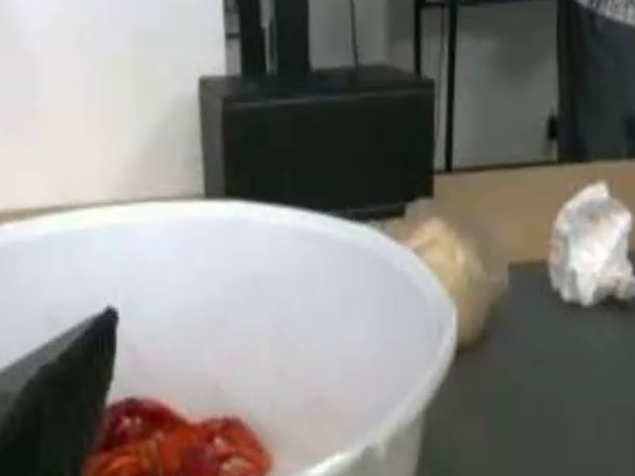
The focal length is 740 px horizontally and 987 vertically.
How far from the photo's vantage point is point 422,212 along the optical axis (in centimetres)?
46.8

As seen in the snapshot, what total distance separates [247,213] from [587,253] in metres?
0.257

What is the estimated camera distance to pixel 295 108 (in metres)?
0.636

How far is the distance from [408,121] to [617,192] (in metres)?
0.242

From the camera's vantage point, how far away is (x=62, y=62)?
2.516 ft

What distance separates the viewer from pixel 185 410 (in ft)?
1.135

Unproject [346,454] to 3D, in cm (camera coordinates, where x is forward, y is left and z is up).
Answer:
(17.1, -0.7, -3.8)

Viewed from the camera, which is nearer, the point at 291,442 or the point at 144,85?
the point at 291,442

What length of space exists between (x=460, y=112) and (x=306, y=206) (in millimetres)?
2629

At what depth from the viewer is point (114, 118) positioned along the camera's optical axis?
0.781 m

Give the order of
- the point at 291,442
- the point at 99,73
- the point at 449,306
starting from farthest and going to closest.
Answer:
the point at 99,73, the point at 291,442, the point at 449,306

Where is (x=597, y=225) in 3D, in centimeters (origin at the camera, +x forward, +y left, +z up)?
(49.2, -18.9, 0.6)

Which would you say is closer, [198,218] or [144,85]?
[198,218]

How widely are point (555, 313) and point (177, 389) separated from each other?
27.0 centimetres

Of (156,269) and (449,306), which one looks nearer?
(449,306)

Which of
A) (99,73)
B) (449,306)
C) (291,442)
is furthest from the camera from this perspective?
(99,73)

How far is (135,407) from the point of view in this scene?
33.0cm

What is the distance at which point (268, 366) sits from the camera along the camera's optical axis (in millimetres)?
337

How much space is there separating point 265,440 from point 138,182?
499 millimetres

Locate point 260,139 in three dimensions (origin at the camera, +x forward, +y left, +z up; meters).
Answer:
(0.633, 0.046, 0.061)

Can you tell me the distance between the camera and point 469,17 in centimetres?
311.1

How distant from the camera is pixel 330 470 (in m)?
0.167

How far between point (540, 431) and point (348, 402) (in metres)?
0.124
